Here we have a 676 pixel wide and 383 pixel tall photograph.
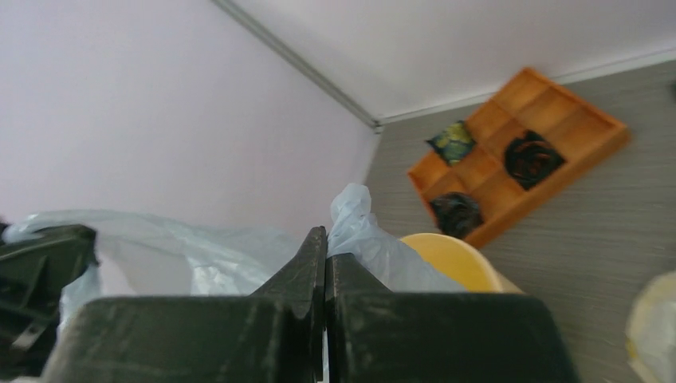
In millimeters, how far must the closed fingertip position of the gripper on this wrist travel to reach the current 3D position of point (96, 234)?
191

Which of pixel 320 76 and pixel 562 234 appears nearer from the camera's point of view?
pixel 562 234

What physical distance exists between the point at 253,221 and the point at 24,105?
532 millimetres

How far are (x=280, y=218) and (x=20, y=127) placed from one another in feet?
1.939

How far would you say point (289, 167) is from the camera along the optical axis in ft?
3.290

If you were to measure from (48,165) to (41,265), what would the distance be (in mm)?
581

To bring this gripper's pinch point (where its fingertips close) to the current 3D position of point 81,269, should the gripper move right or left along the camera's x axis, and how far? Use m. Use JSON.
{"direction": "left", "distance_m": 0.177}

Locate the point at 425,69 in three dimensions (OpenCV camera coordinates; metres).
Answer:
(0.229, -0.315, 0.858)

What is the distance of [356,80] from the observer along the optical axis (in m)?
1.007

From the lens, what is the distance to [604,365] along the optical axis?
1.535 ft

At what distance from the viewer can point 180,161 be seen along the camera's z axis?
0.826 metres

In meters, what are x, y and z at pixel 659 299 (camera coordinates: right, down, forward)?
(0.409, 0.130, 0.429)

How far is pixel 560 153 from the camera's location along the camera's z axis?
583 mm

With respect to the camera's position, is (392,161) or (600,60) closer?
(600,60)

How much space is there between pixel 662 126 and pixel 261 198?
2.740 ft

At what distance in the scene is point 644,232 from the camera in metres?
0.498

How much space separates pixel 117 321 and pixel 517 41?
82.3 cm

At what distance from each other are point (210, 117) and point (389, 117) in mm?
551

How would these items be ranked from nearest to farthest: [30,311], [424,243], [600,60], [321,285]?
1. [321,285]
2. [30,311]
3. [424,243]
4. [600,60]

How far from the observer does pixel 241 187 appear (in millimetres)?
918

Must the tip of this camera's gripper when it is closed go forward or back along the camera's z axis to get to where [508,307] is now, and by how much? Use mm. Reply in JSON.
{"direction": "back", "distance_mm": 116}

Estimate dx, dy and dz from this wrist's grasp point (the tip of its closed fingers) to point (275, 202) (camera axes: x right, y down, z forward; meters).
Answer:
(-0.162, 0.000, 0.827)

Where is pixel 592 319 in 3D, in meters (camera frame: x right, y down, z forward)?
(0.379, 0.181, 0.499)

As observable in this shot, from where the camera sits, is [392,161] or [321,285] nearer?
[321,285]

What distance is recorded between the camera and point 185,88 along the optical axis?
0.829m

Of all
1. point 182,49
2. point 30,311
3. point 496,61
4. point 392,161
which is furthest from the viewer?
point 392,161

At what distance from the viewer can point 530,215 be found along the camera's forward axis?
0.632m
